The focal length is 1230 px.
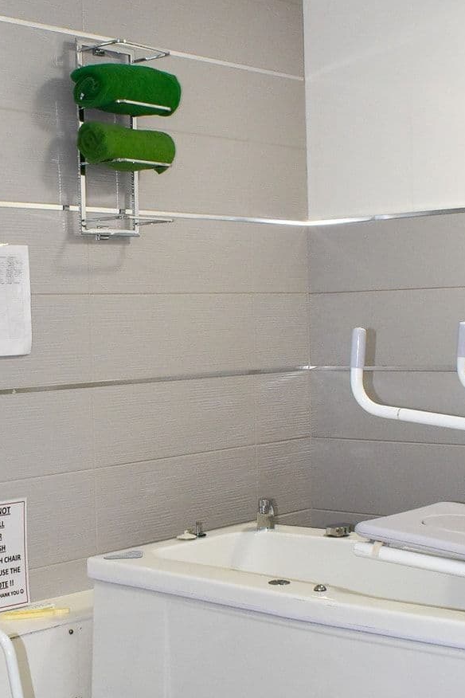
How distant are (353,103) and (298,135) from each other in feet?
0.74

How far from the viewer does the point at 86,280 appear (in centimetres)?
363

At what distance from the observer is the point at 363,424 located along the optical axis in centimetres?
430

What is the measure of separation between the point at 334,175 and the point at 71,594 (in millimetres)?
1773

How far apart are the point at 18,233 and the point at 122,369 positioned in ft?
1.84

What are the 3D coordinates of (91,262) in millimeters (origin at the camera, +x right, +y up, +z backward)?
(-422, 257, -3644)

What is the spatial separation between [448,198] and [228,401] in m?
0.98

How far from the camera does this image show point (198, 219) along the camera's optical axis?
4.02 metres

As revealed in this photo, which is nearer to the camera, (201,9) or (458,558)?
(458,558)

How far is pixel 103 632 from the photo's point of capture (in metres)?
3.22

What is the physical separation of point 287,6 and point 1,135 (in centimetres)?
143

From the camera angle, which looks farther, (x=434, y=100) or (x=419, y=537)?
(x=434, y=100)

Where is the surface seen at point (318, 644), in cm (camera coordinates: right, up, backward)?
(19, -67, -282)

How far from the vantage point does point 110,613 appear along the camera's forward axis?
3.21m

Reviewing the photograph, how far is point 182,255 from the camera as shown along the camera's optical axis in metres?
3.96

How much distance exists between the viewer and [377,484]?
14.0ft

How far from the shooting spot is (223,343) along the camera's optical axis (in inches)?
162

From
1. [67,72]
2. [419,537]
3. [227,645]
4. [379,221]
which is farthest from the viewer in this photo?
[379,221]

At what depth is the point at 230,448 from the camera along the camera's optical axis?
412 centimetres

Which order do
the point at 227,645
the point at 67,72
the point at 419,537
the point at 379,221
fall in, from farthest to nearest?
the point at 379,221 > the point at 67,72 > the point at 227,645 > the point at 419,537

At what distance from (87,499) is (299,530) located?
64cm

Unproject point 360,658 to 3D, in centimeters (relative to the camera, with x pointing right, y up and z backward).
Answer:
(28, -69, -275)

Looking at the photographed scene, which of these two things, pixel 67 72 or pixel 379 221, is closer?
pixel 67 72
